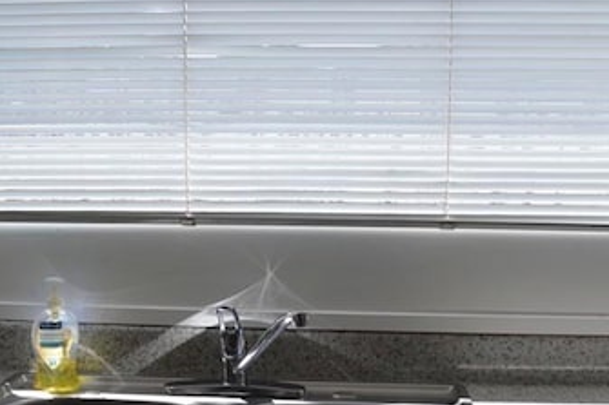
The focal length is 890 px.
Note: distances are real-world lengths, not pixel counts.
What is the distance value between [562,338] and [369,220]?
0.47 m

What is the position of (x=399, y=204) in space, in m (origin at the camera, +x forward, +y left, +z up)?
(1.85, -0.20, 0.00)

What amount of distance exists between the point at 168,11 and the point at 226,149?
1.02 ft

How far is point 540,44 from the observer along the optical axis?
1.83 m

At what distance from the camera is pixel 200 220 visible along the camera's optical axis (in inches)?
73.9

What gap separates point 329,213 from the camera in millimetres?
1861

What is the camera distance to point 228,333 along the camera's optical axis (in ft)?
5.86

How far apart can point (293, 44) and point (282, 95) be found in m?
0.11

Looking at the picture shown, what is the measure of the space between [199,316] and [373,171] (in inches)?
19.0

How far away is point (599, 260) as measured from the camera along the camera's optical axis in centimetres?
185

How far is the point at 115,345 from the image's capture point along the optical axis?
6.21ft

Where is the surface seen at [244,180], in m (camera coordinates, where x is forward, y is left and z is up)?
(1.88, 0.13, 0.05)

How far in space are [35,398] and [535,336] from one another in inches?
40.4

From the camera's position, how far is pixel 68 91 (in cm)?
191

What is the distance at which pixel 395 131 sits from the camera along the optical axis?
1.85 metres

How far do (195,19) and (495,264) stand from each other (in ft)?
2.66

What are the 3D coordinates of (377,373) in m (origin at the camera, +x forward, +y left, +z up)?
(1.85, -0.15, -0.36)

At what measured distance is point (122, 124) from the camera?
6.23 feet
